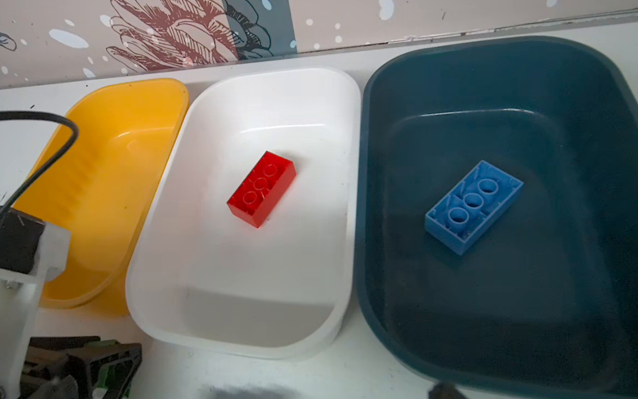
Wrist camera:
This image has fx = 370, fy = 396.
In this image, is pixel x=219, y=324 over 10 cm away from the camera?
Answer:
Yes.
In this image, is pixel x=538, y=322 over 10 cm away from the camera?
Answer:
Yes.
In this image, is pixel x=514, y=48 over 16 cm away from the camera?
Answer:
Yes.
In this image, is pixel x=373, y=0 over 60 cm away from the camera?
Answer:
No.
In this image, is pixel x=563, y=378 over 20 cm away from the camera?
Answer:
Yes.
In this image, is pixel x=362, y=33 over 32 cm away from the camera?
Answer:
Yes.
